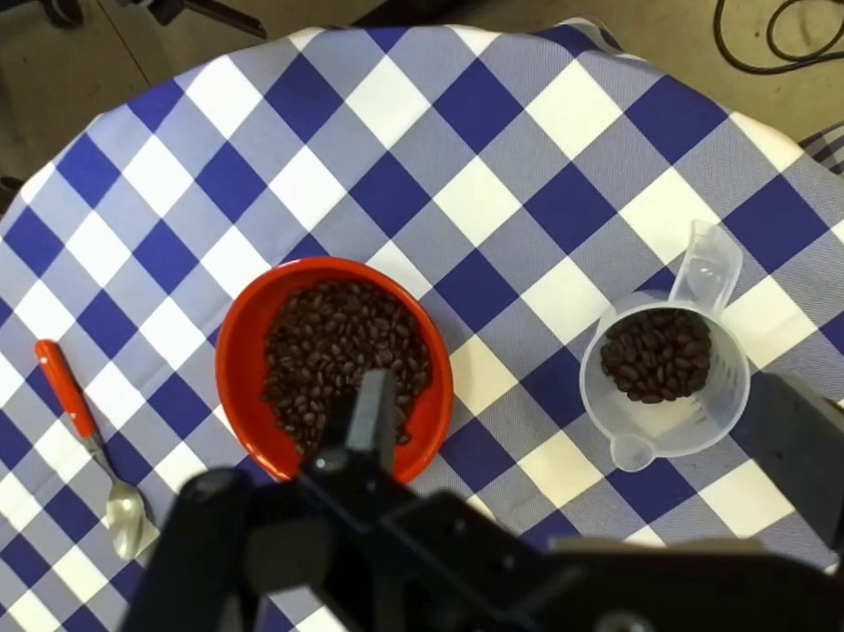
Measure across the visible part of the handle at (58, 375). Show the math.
Physical span: about 9.0 cm
Edges: (41, 340), (88, 437)
Span in pixels = sqrt((88 - 41)^2 + (437 - 340)^2) = 108 px
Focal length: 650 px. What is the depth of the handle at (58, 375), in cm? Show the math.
Depth = focal length * physical span / span in pixels = 650 * 9.0 / 108 = 54.2 cm
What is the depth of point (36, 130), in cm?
144.2
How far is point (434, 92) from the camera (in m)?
0.425
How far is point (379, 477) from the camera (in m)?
0.111
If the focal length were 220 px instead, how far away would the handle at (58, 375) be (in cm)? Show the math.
Depth = focal length * physical span / span in pixels = 220 * 9.0 / 108 = 18.3 cm
